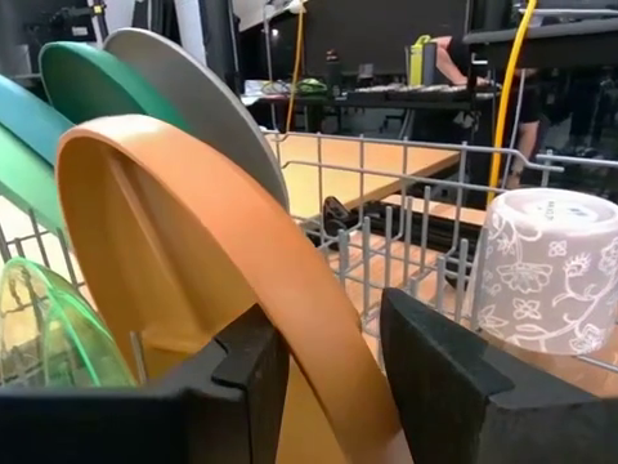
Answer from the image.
### Need the camera-distance difference: the spot at pixel 213,76 minus the patterned white cup at 547,270. Reply in plain English.
The depth of the spot at pixel 213,76 exceeds that of the patterned white cup at 547,270 by 7.9 centimeters.

### Depth reading at the spot at pixel 210,38? Reply in plain English.
The spot at pixel 210,38 appears at a camera distance of 192.0 centimeters.

### The spot at pixel 3,117 from the patterned white cup at 547,270, distance? Reply in plain English.
The segment joining the spot at pixel 3,117 and the patterned white cup at 547,270 has a length of 34.0 centimeters.

### How far is the orange plate at 193,245 from where the picture was taken? Reply in plain English.
In this image, the depth of the orange plate at 193,245 is roughly 14.7 centimeters.

### Please give distance of the orange plate at 193,245 from the spot at pixel 155,132. Reply in plain English.
Straight-line distance, the orange plate at 193,245 to the spot at pixel 155,132: 5.4 centimeters.

### I need to know: is the spot at pixel 155,132 nearer the camera than the spot at pixel 146,56 is? (yes/no)
Yes

### What distance separates the spot at pixel 332,218 from the camera? Reply in plain English.
The photo places the spot at pixel 332,218 at a depth of 62.5 centimeters.

